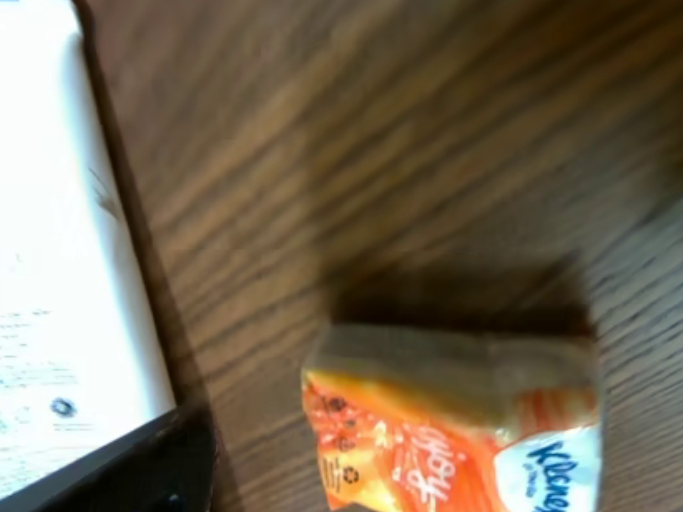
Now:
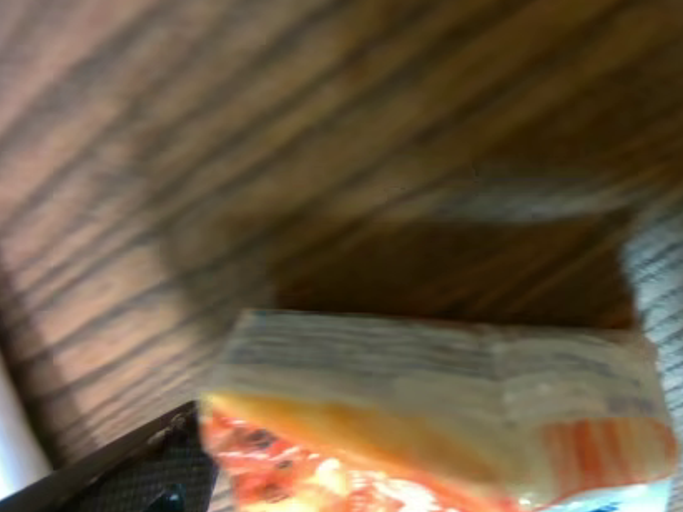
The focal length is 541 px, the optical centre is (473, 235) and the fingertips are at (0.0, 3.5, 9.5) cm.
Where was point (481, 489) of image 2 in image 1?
[472, 432]
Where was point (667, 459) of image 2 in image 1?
[589, 413]
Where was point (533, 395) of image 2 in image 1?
[511, 374]
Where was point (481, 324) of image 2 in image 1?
[482, 333]
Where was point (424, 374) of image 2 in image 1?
[441, 361]
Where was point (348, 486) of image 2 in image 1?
[392, 439]
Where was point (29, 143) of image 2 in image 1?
[196, 216]
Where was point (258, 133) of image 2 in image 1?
[335, 208]
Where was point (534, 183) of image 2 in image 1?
[511, 237]
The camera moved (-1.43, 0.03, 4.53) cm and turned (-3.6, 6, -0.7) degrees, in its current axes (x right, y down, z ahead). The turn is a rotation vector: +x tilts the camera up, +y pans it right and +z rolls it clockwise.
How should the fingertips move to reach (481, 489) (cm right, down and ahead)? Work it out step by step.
In image 1: (472, 432)
Lens distortion: small
Corrected for the turn = (472, 432) rotated by (3.6, -6, 0.7) degrees = (414, 395)
Parallax in y = 395 − 489 = -94 px
Pixels from centre = 395 − 235 = 160 px
Depth = (focal length × move down − pixels from centre × move ahead) / parallax = (541 × 0.03 − 160 × 4.53) / (-94) = (16.23 − 724.8) / (-94) = -708.57 / (-94) = 7.5 cm
Right of the camera = (x − centre x) × depth / focal length = (481 − 473) × 7.5 / 541 = 0.1 cm
Down from the camera = (y − centre y) × depth / focal length = (489 − 235) × 7.5 / 541 = 3.5 cm
From the fingertips = (right, down, depth) − fingertips = (0.1, 3.5, 7.5) − (0.0, 3.5, 9.5) = (0.1, 0.0, -2.0) cm
Between the fingers? yes
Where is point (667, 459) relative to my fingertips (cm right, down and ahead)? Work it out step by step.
In image 1: (589, 413)
Lens distortion: small
Corrected for the turn = (589, 413) rotated by (3.6, -6, 0.7) degrees = (527, 374)
Parallax in x = 527 − 667 = -140 px
Pixels from centre = 527 − 473 = 54 px
Depth = (focal length × move right − pixels from centre × move ahead) / parallax = (541 × (-1.43) − 54 × 4.53) / (-140) = (-773.63 − 244.62) / (-140) = -1018.25 / (-140) = 7.3 cm
Right of the camera = (x − centre x) × depth / focal length = (667 − 473) × 7.3 / 541 = 2.6 cm
Down from the camera = (y − centre y) × depth / focal length = (459 − 235) × 7.3 / 541 = 3.0 cm
From the fingertips = (right, down, depth) − fingertips = (2.6, 3.0, 7.3) − (0.0, 3.5, 9.5) = (2.6, -0.5, -2.2) cm
Between the fingers? maybe
